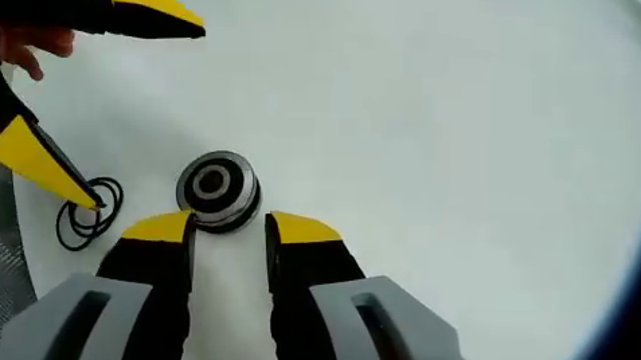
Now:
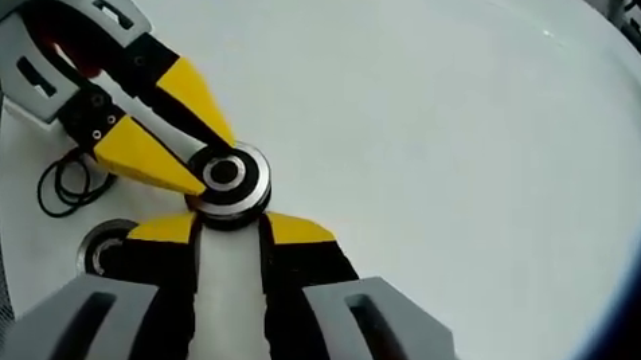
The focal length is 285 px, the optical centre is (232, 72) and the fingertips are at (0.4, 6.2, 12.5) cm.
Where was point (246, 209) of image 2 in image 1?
[236, 214]
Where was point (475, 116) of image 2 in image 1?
[457, 75]
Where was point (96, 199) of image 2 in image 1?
[108, 227]
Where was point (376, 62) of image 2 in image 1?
[349, 44]
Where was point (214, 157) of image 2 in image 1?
[201, 169]
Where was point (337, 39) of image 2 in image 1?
[308, 29]
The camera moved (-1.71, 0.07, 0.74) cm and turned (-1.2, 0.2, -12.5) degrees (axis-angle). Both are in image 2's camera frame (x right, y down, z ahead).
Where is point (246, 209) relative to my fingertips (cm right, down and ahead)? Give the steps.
Match in image 1: (236, 214)
Lens distortion: too large to triangulate
Depth ~ 11.3 cm
Right of the camera ~ 0.6 cm
Down from the camera ~ 5.9 cm
From the fingertips = (right, down, depth) - fingertips = (0.6, 5.9, 11.3) - (0.4, 6.2, 12.5) = (0.2, -0.3, -1.2) cm
Would closing now pinch that exact spot? yes
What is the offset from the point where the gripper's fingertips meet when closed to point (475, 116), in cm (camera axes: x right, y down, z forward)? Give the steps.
Match in image 1: (457, 75)
Lens distortion: too large to triangulate
Depth ~ 13.7 cm
Right of the camera ~ 16.1 cm
Down from the camera ~ 2.9 cm
From the fingertips = (right, down, depth) - fingertips = (16.1, 2.9, 13.7) - (0.4, 6.2, 12.5) = (15.7, -3.3, 1.2) cm
Would closing now pinch that exact spot? no
